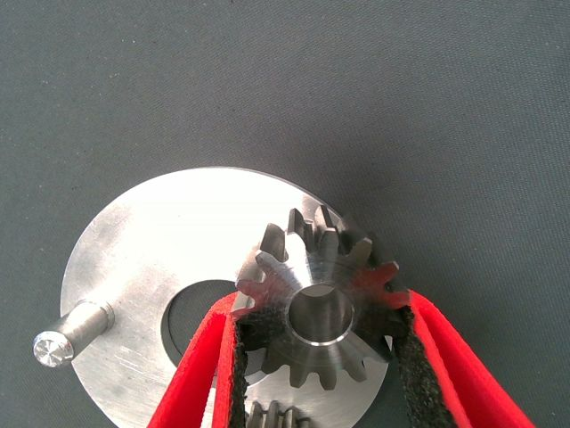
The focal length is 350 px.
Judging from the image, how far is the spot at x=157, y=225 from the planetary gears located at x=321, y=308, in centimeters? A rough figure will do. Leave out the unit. 7
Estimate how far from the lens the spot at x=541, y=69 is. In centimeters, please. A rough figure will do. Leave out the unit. 12
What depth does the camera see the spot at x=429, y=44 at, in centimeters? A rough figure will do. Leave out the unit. 12
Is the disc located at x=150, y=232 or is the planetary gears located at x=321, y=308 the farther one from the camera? disc
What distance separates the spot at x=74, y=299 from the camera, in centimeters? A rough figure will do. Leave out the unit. 14
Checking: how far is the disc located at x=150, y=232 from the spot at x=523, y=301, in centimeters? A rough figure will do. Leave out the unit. 15
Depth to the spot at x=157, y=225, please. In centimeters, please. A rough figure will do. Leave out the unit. 13
